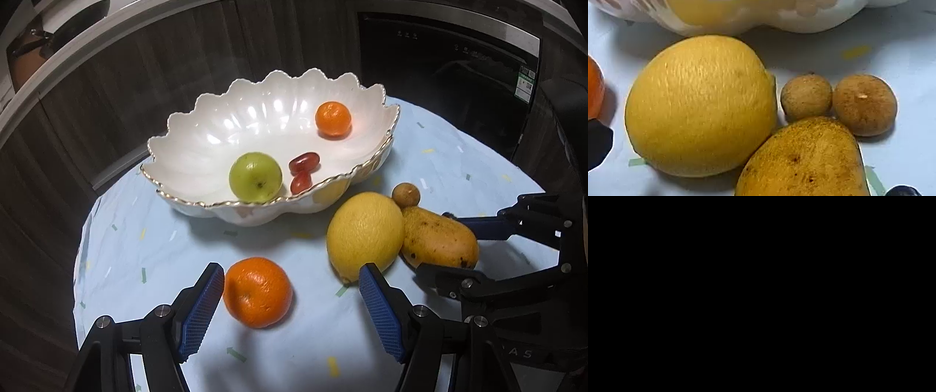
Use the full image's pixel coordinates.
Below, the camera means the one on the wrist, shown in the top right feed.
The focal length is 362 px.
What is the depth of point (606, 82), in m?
0.18
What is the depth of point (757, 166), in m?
0.12
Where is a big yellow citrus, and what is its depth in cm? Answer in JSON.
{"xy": [700, 106], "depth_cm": 11.2}
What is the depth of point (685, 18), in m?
0.14
